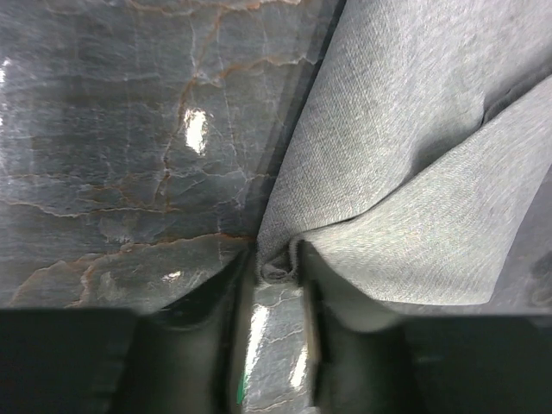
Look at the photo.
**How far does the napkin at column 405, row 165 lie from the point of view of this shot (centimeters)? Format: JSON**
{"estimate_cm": 15}

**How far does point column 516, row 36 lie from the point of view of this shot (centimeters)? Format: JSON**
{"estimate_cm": 18}

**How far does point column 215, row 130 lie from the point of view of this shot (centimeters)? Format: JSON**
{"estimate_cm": 12}

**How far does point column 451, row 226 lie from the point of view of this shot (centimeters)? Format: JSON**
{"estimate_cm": 19}

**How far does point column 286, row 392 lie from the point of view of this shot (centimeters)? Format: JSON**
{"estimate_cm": 21}

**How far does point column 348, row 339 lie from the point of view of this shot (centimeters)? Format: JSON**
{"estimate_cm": 5}

